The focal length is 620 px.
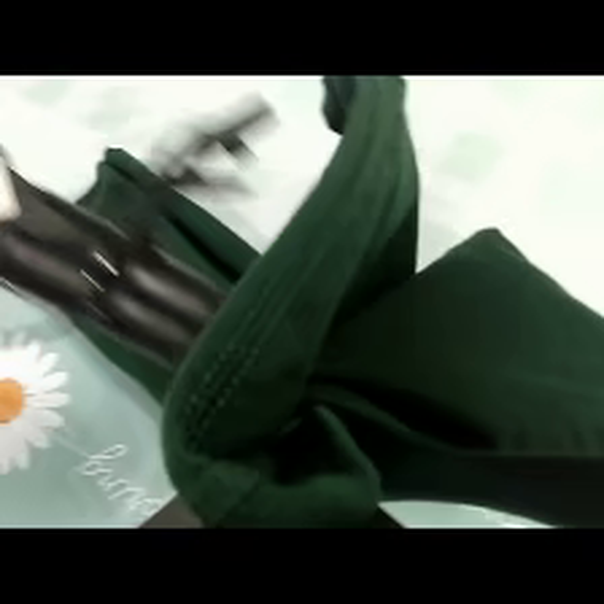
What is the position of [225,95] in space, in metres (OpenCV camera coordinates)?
(-0.035, -0.225, 0.580)

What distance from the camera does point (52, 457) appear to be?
1.763 feet

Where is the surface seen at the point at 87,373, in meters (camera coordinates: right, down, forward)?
(-0.155, 0.034, 0.547)

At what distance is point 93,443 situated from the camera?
1.739 feet

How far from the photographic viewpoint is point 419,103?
1.720ft

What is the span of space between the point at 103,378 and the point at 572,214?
40.2 cm

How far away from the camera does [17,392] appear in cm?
56.2

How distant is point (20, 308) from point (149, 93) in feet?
0.80

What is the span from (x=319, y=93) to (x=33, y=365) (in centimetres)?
35.6

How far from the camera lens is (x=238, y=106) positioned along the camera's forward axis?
57.3 cm

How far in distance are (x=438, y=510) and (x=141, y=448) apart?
0.24 meters

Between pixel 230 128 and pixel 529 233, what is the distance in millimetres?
277

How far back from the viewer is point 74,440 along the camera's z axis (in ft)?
1.76

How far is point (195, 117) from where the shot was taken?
58.3 cm

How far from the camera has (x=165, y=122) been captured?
59.0 centimetres

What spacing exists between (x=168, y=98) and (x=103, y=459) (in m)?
0.34

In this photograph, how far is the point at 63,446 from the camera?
0.54 meters

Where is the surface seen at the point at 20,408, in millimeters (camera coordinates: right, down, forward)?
(-218, 66, 557)
